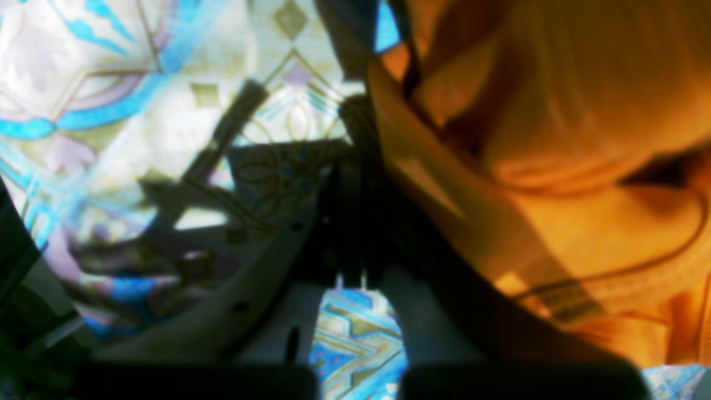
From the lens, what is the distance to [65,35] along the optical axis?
7.3 cm

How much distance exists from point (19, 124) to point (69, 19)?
3.2 centimetres

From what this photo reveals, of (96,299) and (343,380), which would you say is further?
(343,380)

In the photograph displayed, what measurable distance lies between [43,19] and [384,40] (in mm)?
86

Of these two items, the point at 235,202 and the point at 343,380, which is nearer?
the point at 235,202

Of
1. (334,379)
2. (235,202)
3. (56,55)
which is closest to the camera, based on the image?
(56,55)

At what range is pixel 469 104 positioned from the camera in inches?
3.68

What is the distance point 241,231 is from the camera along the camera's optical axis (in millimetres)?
113

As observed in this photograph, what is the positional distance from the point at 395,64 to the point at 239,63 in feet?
0.153

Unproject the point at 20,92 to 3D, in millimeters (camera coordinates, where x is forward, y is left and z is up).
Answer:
(76, 86, 28)

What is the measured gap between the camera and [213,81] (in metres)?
0.086

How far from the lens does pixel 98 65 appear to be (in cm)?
7.8

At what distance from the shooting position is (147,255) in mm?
109

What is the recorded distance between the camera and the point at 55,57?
2.94 inches

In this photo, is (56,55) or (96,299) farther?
(96,299)

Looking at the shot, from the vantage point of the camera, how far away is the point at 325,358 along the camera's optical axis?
0.542ft

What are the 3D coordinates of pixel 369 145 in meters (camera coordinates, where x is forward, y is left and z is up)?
(0.107, -0.005, 0.020)

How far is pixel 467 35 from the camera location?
93mm

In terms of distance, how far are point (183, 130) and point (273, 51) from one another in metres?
0.036

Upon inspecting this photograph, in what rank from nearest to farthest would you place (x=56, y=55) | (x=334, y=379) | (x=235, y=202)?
(x=56, y=55) < (x=235, y=202) < (x=334, y=379)

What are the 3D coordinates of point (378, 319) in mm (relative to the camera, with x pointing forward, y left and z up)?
(158, -12, -62)

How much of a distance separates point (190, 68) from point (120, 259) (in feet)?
0.239
